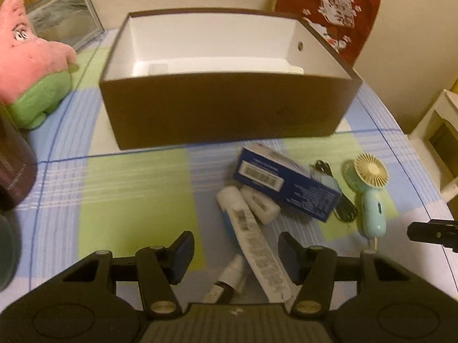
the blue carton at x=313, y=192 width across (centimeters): 4.8
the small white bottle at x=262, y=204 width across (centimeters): 2.4
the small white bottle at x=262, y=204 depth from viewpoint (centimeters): 28.1
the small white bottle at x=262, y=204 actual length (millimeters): 53
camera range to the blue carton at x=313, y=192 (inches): 10.2
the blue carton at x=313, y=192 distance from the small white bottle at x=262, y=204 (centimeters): 6.0
